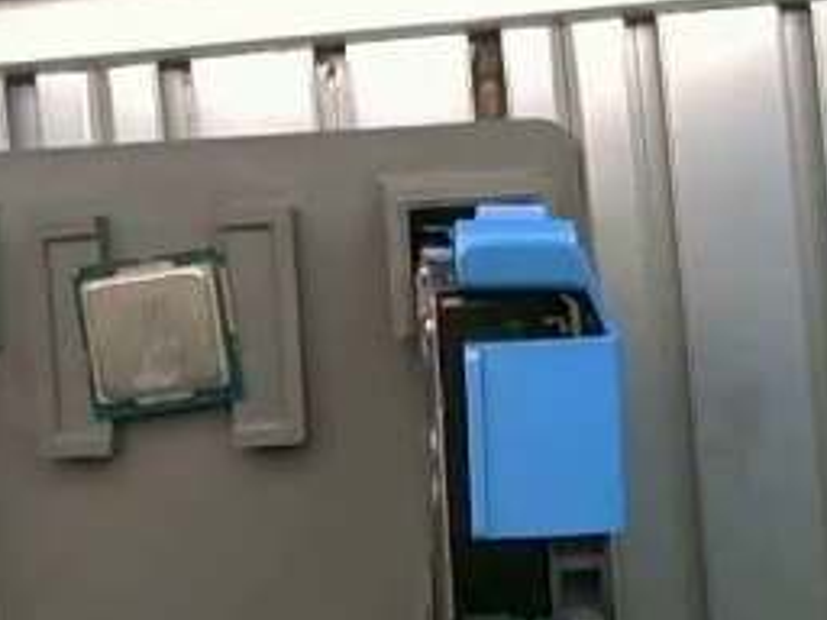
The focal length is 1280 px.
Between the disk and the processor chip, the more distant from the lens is the processor chip.
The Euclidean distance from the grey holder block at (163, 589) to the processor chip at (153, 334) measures 7 cm.
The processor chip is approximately 4 cm in width.
